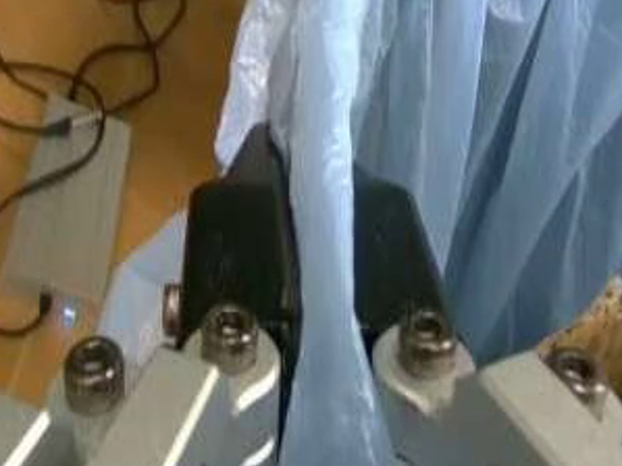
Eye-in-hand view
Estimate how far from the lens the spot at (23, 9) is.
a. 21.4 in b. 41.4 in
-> b
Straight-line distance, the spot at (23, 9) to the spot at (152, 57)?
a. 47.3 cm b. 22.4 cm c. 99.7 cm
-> b
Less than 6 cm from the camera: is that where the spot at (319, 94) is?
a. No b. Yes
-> a
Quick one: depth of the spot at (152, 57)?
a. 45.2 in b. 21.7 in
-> a
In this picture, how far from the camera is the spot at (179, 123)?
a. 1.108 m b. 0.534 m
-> a
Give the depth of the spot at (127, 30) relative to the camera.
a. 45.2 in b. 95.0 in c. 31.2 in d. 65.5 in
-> a
